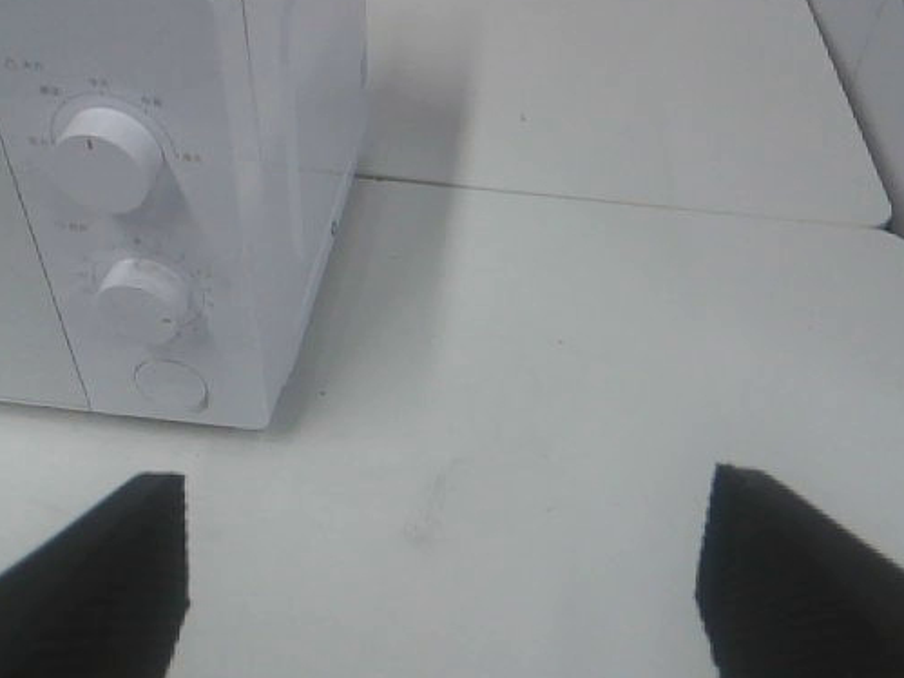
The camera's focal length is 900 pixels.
Q1. Would a small leftward step of the gripper, as seen by the wrist camera, shrink its side-to-side gap to the round button @ column 109, row 158?
A1. Yes

Q2. Would a gripper entering from the left border of the photo reach the round button @ column 109, row 158 sooner than one entering from the right border?
A2. Yes

